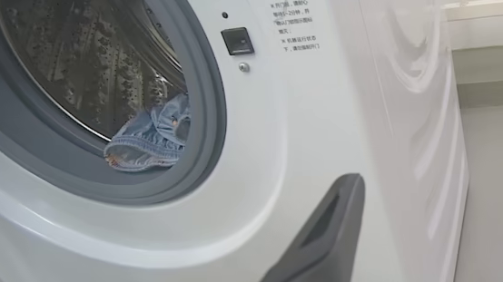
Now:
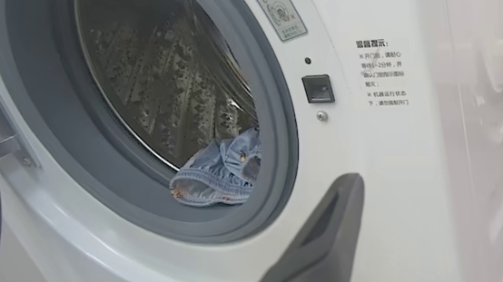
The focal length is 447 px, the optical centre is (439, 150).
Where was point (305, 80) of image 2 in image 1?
[224, 33]
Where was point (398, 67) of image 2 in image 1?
[306, 14]
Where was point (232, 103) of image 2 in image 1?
[160, 79]
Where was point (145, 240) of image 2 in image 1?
[84, 209]
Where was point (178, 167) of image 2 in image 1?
[110, 137]
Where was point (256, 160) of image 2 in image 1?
[187, 120]
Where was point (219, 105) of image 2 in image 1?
[147, 81]
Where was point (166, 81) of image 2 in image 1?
[89, 58]
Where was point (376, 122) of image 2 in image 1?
[292, 67]
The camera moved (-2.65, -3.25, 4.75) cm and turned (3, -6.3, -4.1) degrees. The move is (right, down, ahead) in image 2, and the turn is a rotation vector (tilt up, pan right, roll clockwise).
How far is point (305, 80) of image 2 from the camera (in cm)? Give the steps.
In image 1: (224, 33)
Lens distortion: small
With the camera's turn undone = (224, 33) rotated by (-3, 6.3, 4.1) degrees = (291, 50)
Disparity in y = 50 − 80 = -30 px
Pixels from centre = 50 − 150 = -100 px
Depth = (focal length × move down − pixels from centre × move ahead) / disparity = (447 × (-3.25) − (-100) × 4.75) / (-30) = (-1452.75 − (-475)) / (-30) = -977.75 / (-30) = 32.6 cm
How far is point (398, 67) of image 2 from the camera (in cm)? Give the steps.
In image 1: (306, 14)
Lens distortion: small
With the camera's turn undone = (306, 14) rotated by (-3, 6.3, 4.1) degrees = (368, 35)
Disparity in y = 35 − 67 = -32 px
Pixels from centre = 35 − 150 = -115 px
Depth = (focal length × move down − pixels from centre × move ahead) / disparity = (447 × (-3.25) − (-115) × 4.75) / (-32) = (-1452.75 − (-546.25)) / (-32) = -906.5 / (-32) = 28.3 cm
